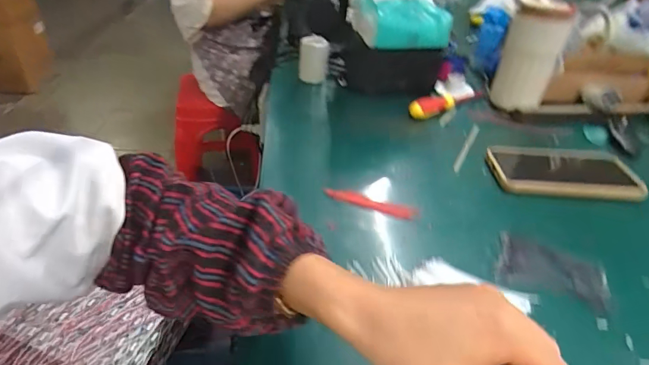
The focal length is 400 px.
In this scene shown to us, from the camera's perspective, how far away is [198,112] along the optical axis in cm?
125.5

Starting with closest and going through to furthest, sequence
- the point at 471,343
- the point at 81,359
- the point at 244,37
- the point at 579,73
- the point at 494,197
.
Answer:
the point at 471,343 < the point at 494,197 < the point at 81,359 < the point at 579,73 < the point at 244,37

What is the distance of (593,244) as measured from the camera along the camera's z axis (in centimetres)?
41.4

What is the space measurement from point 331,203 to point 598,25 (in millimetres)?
566

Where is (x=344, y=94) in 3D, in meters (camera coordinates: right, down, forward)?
(0.033, -0.146, 0.668)

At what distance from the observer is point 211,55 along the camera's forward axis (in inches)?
45.19

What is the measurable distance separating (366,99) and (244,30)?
23.46 inches

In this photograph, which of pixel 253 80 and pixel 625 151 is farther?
pixel 253 80

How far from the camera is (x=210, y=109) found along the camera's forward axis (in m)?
1.24

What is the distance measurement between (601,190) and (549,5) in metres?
0.26

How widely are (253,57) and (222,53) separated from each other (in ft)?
0.29

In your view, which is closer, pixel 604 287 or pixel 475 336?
pixel 475 336

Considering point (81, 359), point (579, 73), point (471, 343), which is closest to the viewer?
point (471, 343)

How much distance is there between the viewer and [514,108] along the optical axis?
625mm

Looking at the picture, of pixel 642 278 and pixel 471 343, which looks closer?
pixel 471 343

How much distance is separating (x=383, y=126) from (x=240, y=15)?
0.69 m

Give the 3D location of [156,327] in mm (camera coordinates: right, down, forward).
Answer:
(-254, 219, 599)

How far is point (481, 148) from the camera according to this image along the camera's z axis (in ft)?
1.79

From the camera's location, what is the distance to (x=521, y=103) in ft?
2.04

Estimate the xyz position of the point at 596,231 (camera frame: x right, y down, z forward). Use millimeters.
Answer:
(280, 51, 430)

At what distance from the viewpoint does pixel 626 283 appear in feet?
1.24

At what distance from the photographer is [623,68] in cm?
67.6

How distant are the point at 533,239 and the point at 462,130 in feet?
0.72
